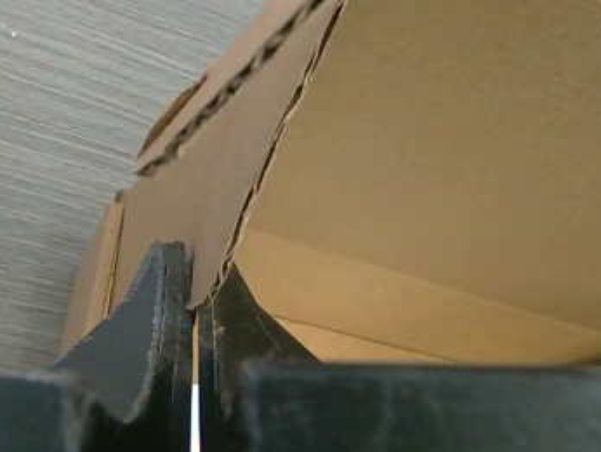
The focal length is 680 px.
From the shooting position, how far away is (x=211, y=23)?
1.317 ft

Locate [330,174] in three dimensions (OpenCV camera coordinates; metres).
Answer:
(0.009, -0.015, 0.206)

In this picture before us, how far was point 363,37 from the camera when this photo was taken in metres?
0.15

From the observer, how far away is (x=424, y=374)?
3.7 cm

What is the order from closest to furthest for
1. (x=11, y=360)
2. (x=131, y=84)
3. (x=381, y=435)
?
(x=381, y=435), (x=11, y=360), (x=131, y=84)

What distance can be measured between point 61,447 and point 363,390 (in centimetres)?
1.5

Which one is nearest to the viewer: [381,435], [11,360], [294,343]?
[381,435]

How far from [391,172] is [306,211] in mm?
37

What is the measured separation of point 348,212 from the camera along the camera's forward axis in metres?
0.23

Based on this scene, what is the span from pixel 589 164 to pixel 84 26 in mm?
261

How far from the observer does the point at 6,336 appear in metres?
0.26

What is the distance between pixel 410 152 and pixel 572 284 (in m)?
0.12

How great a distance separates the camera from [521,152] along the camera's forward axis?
18.9 centimetres

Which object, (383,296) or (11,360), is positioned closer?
(11,360)

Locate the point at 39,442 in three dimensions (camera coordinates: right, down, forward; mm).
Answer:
(-13, 10, 32)

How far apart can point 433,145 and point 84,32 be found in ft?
0.76

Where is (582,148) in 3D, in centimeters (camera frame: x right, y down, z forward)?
(7.3, -2.0, 18.7)

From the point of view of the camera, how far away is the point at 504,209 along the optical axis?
22.1cm

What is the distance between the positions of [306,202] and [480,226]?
0.06 meters

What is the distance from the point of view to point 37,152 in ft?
0.99

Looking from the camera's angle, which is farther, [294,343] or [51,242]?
[51,242]

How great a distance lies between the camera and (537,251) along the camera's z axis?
24.9 cm

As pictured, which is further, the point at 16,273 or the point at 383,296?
the point at 383,296
